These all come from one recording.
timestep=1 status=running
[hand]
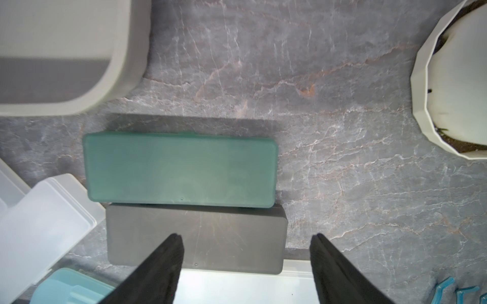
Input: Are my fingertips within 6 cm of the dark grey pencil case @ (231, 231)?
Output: nope
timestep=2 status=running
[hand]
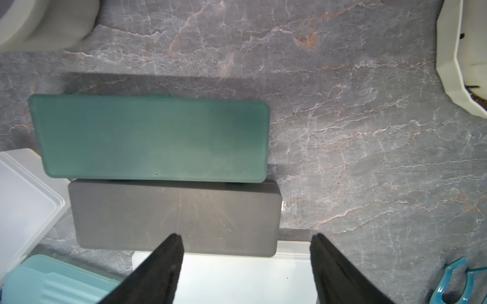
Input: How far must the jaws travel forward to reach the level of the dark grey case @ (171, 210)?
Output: approx. 5.3 cm
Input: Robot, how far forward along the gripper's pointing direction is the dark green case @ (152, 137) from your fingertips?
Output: approx. 6.6 cm
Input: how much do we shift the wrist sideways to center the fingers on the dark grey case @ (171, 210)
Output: 6.7 cm left
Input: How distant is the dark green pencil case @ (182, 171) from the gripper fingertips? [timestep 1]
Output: approx. 10.1 cm
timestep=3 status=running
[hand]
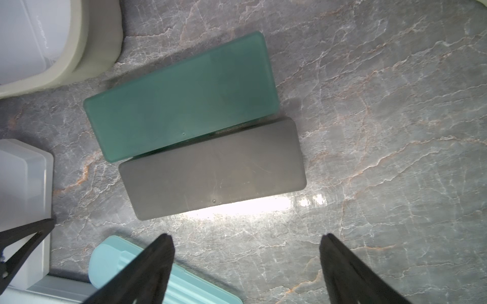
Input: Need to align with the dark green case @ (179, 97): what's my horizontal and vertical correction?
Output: 6.2 cm left, then 5.6 cm up
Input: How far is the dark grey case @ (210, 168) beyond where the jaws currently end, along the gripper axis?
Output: approx. 8.2 cm
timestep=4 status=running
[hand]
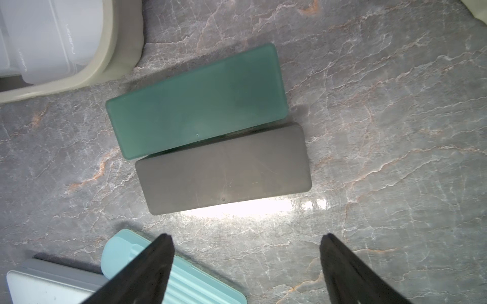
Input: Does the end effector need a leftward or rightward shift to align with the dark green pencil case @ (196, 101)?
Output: left
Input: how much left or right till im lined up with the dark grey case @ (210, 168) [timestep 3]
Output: 3.4 cm left
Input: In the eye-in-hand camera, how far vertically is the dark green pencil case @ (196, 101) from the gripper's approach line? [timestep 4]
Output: 5.1 cm up
